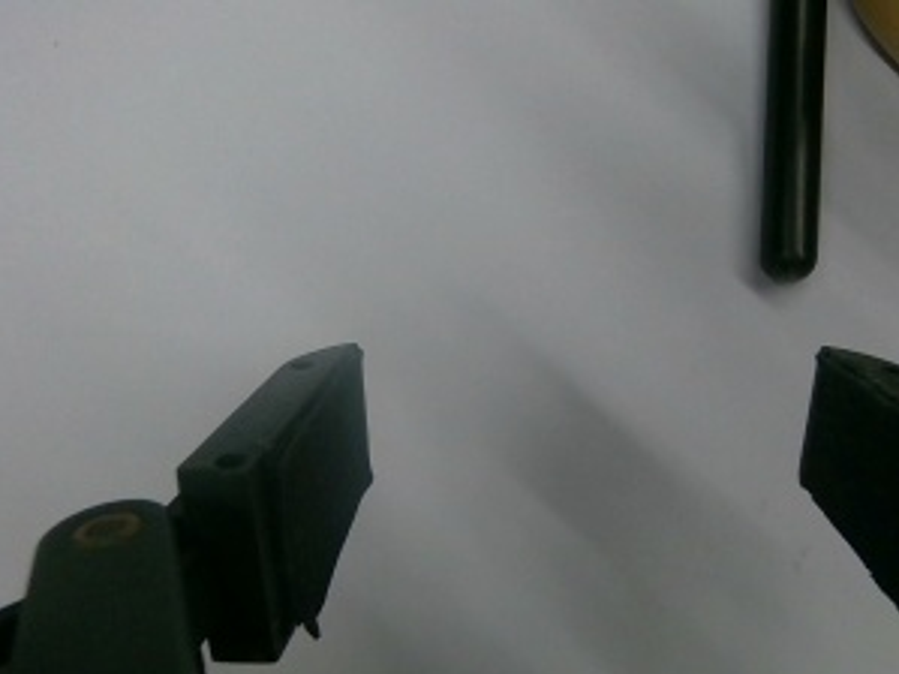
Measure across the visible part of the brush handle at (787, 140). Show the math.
Real span ≈ 1.1 cm
Endpoints: (766, 140), (820, 142)
Span in the image = √((820 - 766)² + (142 - 140)²) = 54 px
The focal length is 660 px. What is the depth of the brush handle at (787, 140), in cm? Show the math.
Distance from the camera = focal length × real span / span in the image = 660 × 1.1 / 54 = 13.4 cm
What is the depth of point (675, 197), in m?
0.149
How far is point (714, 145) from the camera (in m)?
0.149
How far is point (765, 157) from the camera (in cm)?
14.4
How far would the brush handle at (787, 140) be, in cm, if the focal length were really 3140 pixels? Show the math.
Distance from the camera = focal length × real span / span in the image = 3140 × 1.1 / 54 = 64.0 cm
